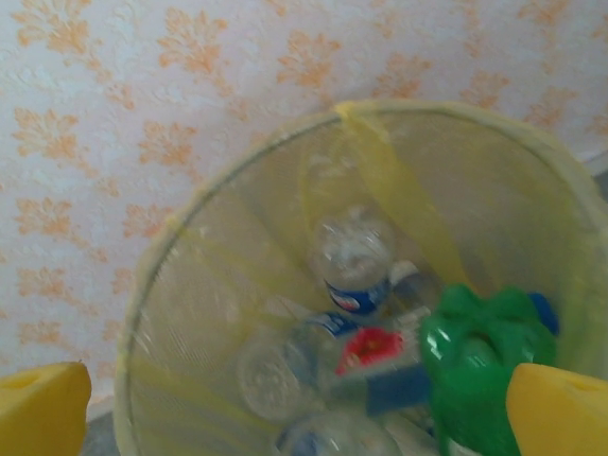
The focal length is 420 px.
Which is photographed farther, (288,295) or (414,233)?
(288,295)

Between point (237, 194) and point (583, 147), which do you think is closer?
point (237, 194)

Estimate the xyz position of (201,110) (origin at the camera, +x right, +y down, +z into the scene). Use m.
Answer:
(-0.089, -0.101, 0.356)

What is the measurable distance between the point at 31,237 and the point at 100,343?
7.73 inches

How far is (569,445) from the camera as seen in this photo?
7.5 centimetres

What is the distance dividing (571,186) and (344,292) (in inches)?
7.22

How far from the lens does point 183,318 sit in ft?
0.940

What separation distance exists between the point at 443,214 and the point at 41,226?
1.202 ft

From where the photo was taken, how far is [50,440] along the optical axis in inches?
3.09

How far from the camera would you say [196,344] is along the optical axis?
0.291 meters

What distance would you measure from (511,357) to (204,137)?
0.299 meters

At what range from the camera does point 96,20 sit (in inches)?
11.41

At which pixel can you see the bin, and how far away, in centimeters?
(221,178), 30.2 centimeters

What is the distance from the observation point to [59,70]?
30.6 centimetres

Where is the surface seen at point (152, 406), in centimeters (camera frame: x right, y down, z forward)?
(-8.5, 10.1, 23.1)

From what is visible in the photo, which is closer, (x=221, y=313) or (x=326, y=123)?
(x=326, y=123)

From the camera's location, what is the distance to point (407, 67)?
37.5 centimetres

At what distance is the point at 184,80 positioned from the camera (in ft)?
1.096
